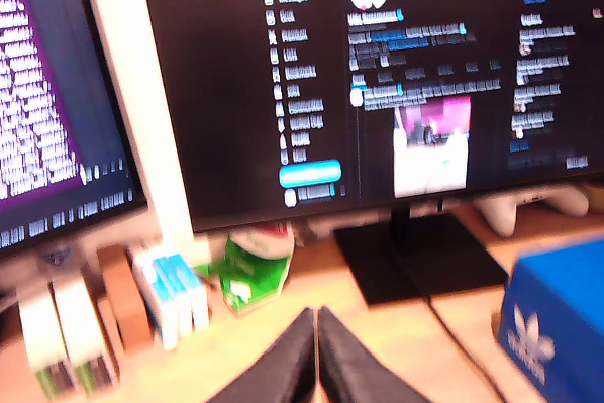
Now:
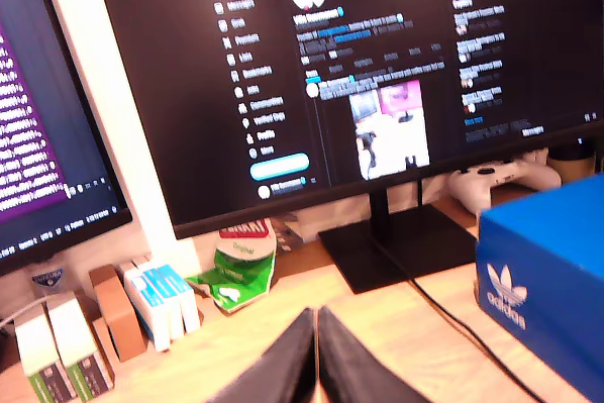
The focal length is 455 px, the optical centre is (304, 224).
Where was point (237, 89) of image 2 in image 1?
[277, 89]
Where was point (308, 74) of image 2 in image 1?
[354, 80]
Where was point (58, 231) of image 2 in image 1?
[70, 219]
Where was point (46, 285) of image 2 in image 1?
[53, 263]
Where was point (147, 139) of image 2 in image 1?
[175, 133]
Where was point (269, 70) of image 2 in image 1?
[313, 71]
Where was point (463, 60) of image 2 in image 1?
[520, 82]
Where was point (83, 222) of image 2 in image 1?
[97, 210]
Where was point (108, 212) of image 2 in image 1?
[124, 200]
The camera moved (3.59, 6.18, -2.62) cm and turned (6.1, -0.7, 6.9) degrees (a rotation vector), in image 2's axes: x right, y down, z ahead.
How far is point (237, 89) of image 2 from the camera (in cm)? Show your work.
Same point in image 1: (277, 89)
Lens distortion: small
Without the rotation = (277, 89) rotated by (-6.1, 0.7, -6.9) degrees = (270, 144)
Parallax in y = 144 − 89 = 55 px
Pixels from centre = 144 − 224 = -80 px
Depth = (focal length × move down − pixels from centre × move ahead) / parallax = (455 × 6.18 − (-80) × (-2.62)) / 55 = (2811.9 − 209.6) / 55 = 2602.3 / 55 = 47.3 cm
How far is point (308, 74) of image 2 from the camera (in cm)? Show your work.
Same point in image 1: (354, 80)
Lens distortion: small
Without the rotation = (354, 80) rotated by (-6.1, 0.7, -6.9) degrees = (344, 126)
Parallax in y = 126 − 74 = 52 px
Pixels from centre = 126 − 224 = -98 px
Depth = (focal length × move down − pixels from centre × move ahead) / parallax = (455 × 6.18 − (-98) × (-2.62)) / 52 = (2811.9 − 256.76) / 52 = 2555.14 / 52 = 49.1 cm
